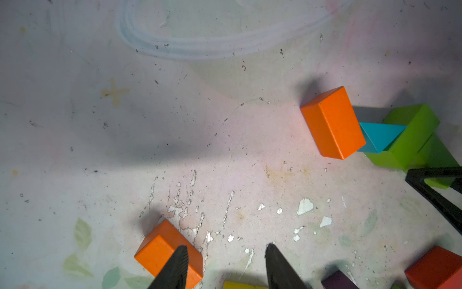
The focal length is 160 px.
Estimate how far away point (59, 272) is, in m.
0.161
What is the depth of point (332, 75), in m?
0.177
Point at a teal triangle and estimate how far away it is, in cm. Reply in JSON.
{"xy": [381, 134], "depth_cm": 16.2}
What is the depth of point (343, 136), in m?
0.156
